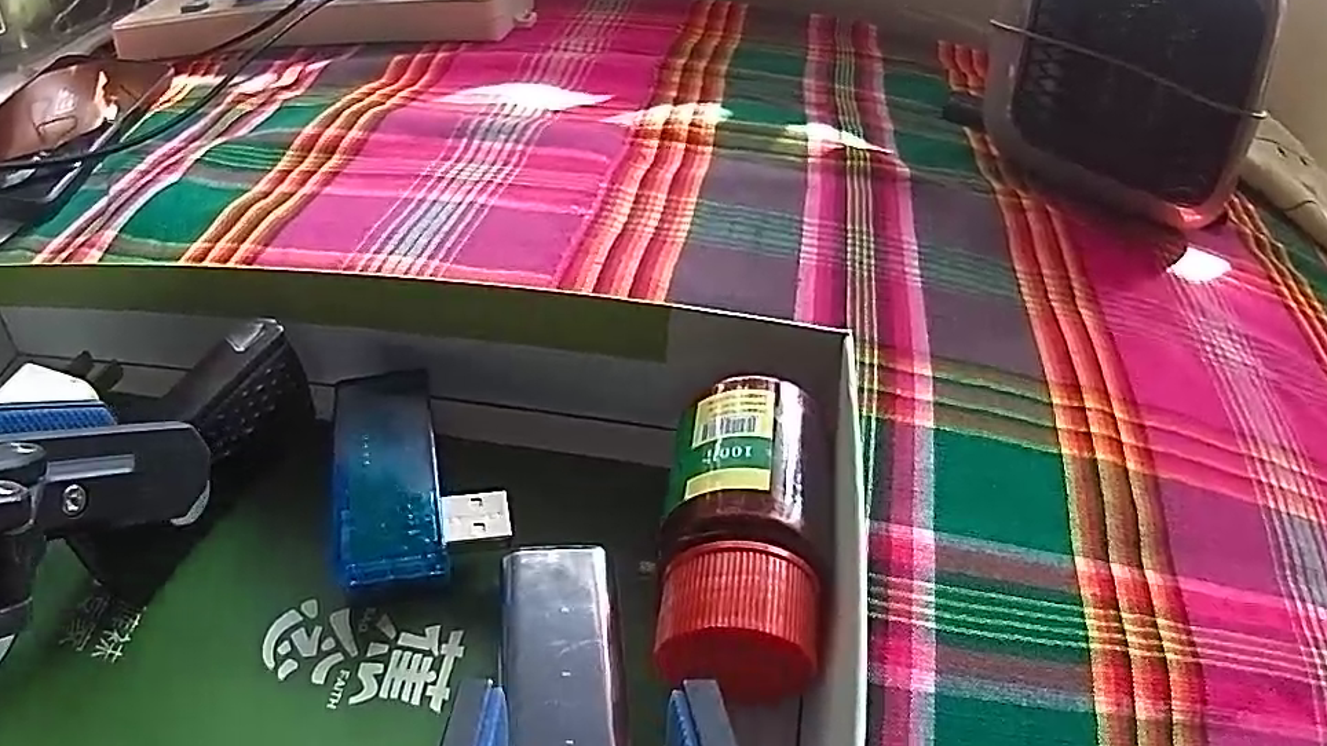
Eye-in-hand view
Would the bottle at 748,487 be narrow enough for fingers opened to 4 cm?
yep
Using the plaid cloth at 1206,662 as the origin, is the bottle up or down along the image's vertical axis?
up
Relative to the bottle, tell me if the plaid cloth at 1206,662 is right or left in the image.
right
